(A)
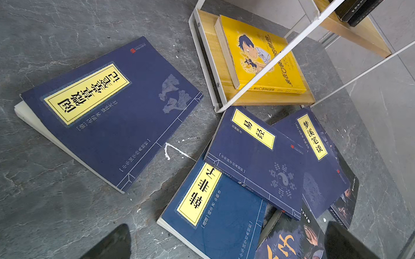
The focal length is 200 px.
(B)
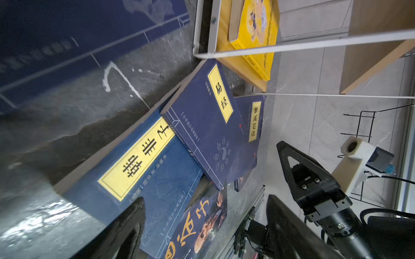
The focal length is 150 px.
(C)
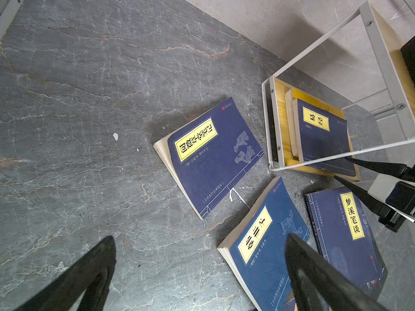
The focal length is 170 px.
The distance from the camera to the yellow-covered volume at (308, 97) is 0.412 meters.
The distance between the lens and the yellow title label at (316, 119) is 0.392 meters.
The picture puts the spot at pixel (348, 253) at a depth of 0.388 meters.
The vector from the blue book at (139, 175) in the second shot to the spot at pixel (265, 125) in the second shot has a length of 0.602 meters.
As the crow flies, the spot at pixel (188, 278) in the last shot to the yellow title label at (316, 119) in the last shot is 0.385 meters.
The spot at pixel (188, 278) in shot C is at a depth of 0.246 meters.
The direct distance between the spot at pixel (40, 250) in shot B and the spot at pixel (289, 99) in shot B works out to 0.884 meters.
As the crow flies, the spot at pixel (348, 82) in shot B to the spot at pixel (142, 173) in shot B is 0.358 meters.
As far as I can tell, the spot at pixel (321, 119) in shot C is 0.403 meters from the camera.
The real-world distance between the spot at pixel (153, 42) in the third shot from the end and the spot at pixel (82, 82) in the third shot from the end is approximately 0.149 meters.
